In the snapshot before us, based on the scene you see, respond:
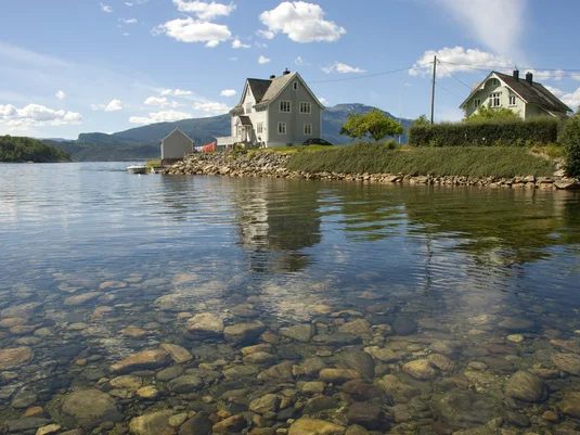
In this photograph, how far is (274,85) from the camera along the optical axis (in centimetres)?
6874

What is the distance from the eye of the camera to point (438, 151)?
4222cm

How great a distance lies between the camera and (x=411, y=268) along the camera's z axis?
7.81 meters

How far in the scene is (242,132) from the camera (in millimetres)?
71774

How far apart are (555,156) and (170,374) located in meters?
37.5

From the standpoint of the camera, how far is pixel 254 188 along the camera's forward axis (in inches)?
1296

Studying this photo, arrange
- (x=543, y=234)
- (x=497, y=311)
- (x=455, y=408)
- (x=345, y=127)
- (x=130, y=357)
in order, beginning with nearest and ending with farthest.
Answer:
1. (x=455, y=408)
2. (x=130, y=357)
3. (x=497, y=311)
4. (x=543, y=234)
5. (x=345, y=127)

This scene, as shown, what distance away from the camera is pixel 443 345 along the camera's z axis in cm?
463

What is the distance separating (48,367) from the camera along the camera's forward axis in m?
4.24

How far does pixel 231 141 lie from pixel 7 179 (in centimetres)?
3115

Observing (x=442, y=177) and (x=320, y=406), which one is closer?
(x=320, y=406)

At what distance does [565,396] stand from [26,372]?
440 cm

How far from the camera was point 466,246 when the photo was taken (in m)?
9.74

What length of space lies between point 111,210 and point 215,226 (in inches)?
257

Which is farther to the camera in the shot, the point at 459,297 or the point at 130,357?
the point at 459,297

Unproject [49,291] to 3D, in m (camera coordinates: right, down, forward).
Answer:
(-3.23, 0.99, 6.53)

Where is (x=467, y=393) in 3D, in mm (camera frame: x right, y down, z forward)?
(1403, 1386, 3778)

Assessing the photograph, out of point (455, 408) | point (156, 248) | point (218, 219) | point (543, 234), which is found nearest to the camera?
point (455, 408)

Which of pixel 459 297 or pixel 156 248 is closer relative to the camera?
pixel 459 297

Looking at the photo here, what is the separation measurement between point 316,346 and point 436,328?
1354 mm

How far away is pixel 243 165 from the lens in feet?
196

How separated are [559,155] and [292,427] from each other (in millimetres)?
37613

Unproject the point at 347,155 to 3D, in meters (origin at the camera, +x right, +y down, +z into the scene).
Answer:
(5.86, -6.30, 49.02)
